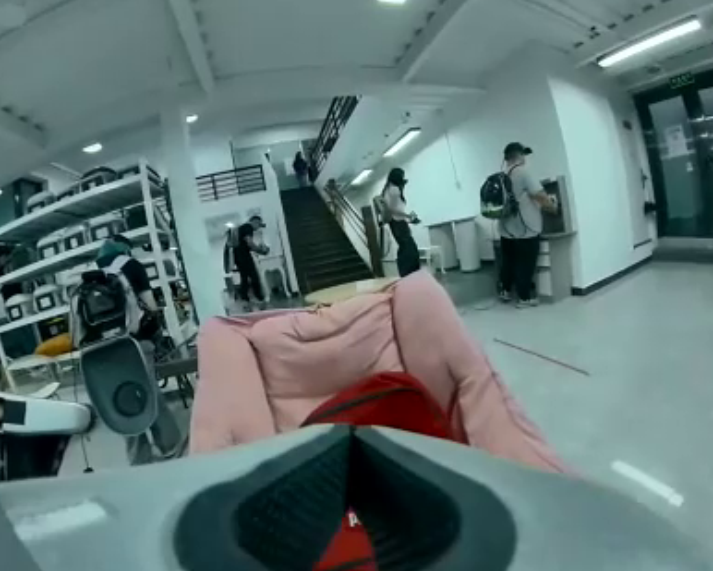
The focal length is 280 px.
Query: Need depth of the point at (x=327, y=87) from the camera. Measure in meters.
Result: 2.61
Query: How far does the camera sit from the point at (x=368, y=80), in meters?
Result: 2.72
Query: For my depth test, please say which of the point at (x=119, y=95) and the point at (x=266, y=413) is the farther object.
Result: point at (x=119, y=95)
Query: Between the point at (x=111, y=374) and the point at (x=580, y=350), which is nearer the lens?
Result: point at (x=111, y=374)
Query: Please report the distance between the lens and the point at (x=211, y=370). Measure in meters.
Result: 0.57
